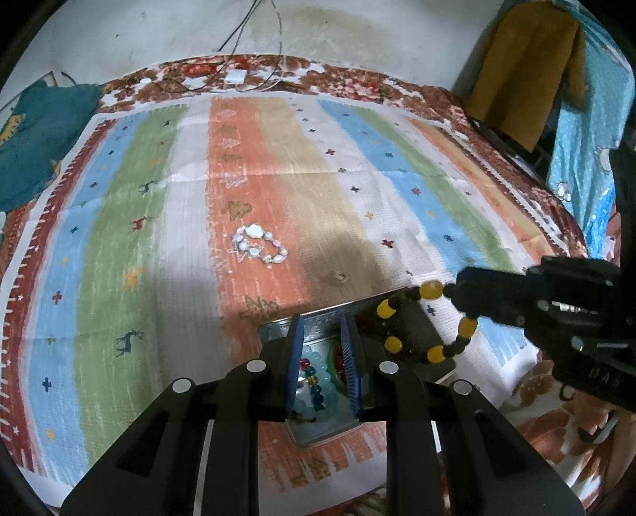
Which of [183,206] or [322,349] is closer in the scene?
[322,349]

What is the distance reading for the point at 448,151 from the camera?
0.672 metres

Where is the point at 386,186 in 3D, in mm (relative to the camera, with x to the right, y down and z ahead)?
(115, -137, 418)

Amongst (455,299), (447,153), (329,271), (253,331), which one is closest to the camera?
(455,299)

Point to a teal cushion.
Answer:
(36, 135)

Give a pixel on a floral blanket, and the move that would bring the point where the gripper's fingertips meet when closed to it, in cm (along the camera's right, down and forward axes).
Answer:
(358, 85), offset (14.3, -74.0, 65.2)

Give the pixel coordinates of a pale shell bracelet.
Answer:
[260, 248]

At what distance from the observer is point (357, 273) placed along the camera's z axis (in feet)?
0.957

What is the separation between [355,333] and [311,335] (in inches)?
4.75

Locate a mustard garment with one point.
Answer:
(529, 68)

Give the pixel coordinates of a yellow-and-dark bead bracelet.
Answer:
(431, 322)

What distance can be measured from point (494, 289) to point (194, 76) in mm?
988

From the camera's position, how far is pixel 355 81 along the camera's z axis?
0.790 meters

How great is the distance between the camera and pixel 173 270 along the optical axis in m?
0.232

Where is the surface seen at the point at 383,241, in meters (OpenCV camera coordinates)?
(0.085, -0.030, 0.335)

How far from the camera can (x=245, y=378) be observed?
0.071 m

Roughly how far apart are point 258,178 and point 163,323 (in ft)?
0.837

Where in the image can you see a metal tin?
(318, 435)

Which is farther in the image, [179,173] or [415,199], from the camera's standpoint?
[415,199]

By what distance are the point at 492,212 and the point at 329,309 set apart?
1.799 ft

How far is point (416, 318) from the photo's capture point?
0.199 m

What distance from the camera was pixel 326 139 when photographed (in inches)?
19.03

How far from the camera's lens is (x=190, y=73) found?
23.10 inches
